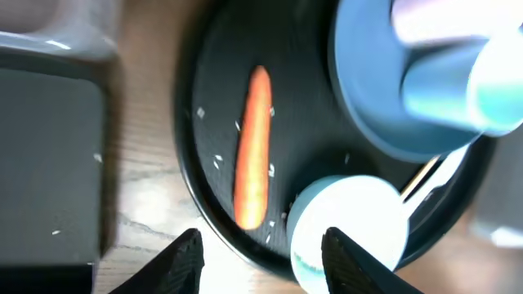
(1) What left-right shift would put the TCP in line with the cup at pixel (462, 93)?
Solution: 6.0 in right
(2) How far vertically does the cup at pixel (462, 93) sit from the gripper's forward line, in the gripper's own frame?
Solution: 0.8 in up
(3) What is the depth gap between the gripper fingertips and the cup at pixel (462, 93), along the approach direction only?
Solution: 5.1 in
